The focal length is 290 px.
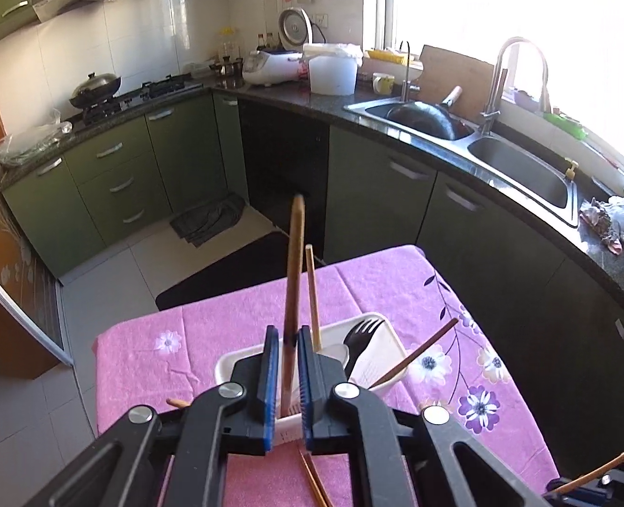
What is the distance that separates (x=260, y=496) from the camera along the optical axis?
234mm

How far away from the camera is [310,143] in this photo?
40.23 inches

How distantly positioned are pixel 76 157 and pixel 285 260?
48.13 inches

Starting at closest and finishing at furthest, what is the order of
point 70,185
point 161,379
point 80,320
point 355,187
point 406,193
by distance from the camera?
point 161,379
point 406,193
point 355,187
point 70,185
point 80,320

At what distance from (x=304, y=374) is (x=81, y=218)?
1672 mm

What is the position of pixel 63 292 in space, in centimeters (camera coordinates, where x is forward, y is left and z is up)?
(124.6, 148.6, -22.1)

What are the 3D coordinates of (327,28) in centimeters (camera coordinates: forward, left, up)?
(121.5, -11.9, 122.1)

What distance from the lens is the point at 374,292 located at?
1.485 ft

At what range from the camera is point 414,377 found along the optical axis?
34.9 centimetres

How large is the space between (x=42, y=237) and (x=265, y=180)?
129.3 centimetres

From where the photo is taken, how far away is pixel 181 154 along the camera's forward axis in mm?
1451

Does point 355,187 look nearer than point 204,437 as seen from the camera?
No

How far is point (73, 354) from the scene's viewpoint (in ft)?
3.248

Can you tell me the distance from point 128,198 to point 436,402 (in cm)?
165.5

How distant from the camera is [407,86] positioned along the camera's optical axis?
100.7cm

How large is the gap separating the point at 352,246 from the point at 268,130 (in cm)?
61.1

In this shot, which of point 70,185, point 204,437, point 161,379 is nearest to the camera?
point 204,437

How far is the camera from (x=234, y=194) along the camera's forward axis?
1841mm

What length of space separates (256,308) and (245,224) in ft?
4.352

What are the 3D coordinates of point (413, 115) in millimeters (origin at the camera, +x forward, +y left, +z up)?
(839, -344, 456)

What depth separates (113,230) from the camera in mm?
1385

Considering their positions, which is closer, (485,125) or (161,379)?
(161,379)
